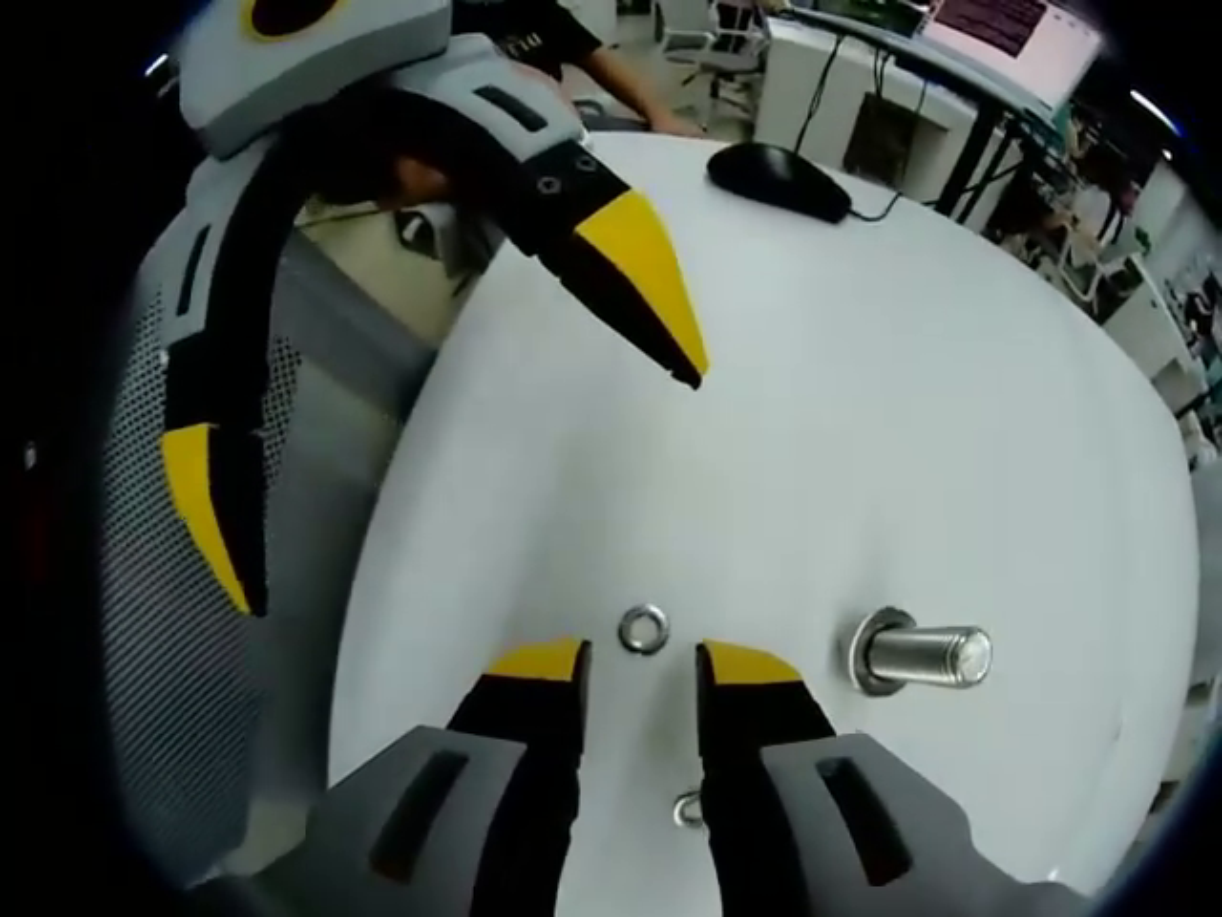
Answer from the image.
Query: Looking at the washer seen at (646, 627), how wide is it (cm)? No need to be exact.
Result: around 2 centimeters
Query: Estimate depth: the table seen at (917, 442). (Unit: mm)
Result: around 166 millimeters
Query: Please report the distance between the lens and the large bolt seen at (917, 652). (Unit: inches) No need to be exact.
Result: around 4 inches
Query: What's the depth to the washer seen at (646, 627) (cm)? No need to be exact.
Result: around 14 centimeters
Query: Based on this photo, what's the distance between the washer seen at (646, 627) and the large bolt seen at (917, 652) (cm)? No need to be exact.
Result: around 10 centimeters
